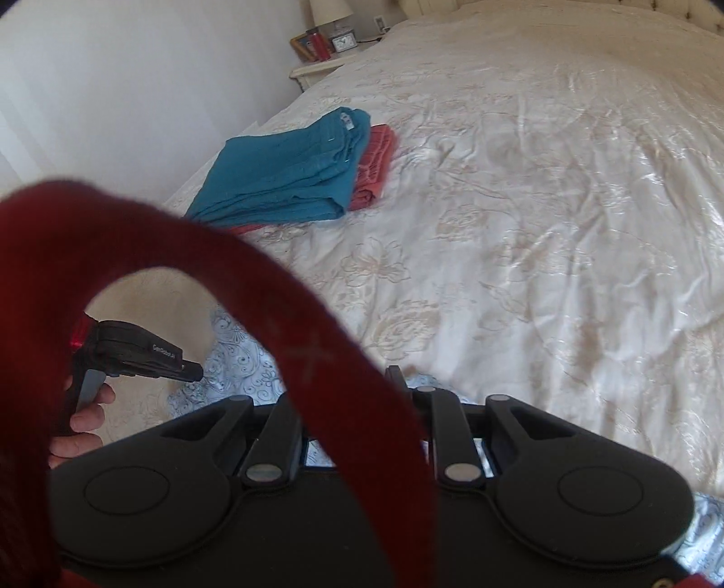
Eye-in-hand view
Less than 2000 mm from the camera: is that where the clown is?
not visible

